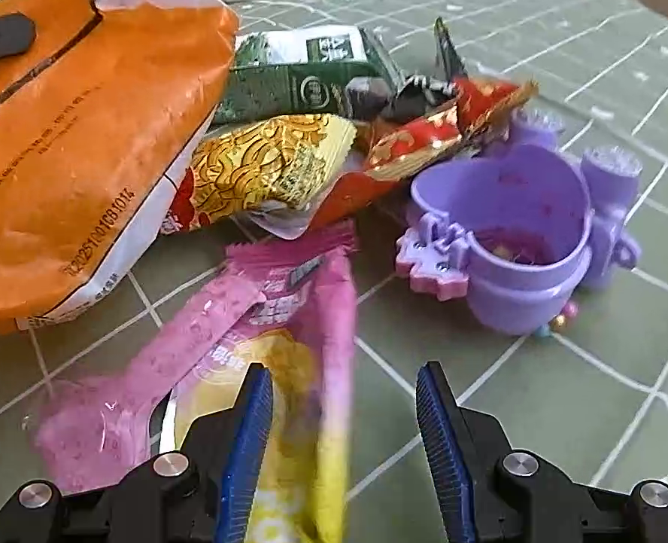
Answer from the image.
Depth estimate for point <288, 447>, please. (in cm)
approx. 12.1 centimetres
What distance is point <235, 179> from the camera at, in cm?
approx. 14.5 centimetres
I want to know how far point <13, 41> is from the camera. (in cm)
approx. 13.1 centimetres
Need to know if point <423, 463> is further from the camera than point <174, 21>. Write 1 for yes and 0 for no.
0
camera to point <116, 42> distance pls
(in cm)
approx. 13.8 centimetres
